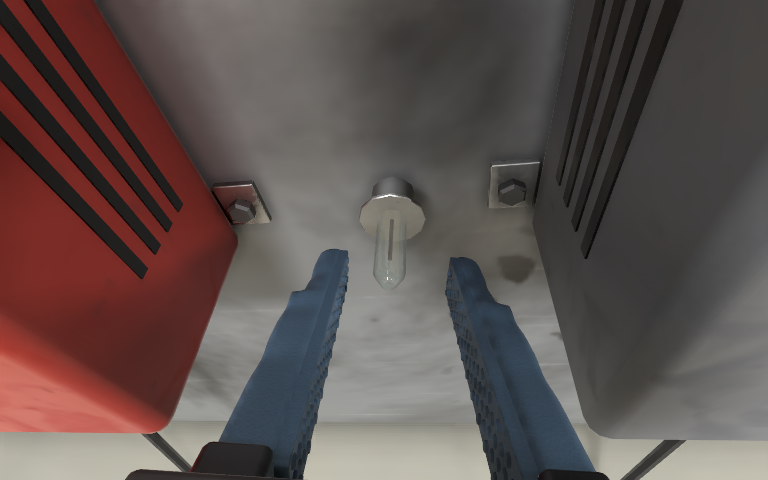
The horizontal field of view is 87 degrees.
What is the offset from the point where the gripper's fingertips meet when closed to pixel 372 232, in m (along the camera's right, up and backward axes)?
(-0.011, 0.017, -0.032)

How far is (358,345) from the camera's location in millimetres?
334

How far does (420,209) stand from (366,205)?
2.5 centimetres

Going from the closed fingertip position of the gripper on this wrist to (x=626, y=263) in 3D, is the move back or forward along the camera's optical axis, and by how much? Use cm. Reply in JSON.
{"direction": "back", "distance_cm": 6.4}

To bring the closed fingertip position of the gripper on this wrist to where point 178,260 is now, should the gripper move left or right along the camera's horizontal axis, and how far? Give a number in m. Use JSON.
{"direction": "left", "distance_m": 0.095}

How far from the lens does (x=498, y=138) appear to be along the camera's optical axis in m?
0.179

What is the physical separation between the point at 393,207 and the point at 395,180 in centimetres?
1.7

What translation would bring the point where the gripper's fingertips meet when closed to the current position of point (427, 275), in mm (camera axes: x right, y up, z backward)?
(22, -9, -89)

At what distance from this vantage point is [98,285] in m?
0.134

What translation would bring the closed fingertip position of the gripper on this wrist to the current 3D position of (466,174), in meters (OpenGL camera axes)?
(0.034, 0.045, -0.027)

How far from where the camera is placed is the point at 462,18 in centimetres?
14.2

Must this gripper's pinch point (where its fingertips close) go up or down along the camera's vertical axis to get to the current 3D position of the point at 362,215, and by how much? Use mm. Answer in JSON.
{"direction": "up", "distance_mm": 25}

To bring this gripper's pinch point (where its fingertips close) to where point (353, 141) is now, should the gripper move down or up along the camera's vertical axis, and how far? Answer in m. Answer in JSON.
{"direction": "up", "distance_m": 0.058}

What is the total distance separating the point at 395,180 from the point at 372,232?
28 mm

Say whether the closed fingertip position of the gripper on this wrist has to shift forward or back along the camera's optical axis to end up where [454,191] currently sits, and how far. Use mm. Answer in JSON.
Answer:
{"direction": "forward", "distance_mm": 35}

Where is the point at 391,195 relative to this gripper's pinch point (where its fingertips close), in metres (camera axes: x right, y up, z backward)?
(-0.002, 0.033, -0.013)

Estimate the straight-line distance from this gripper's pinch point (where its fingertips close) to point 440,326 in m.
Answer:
0.151

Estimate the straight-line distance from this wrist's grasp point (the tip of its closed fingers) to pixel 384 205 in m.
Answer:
0.034

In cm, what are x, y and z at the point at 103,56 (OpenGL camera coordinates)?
(-9.8, 6.4, -14.2)

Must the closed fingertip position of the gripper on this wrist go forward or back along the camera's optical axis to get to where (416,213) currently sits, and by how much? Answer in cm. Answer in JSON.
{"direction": "forward", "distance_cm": 2.0}
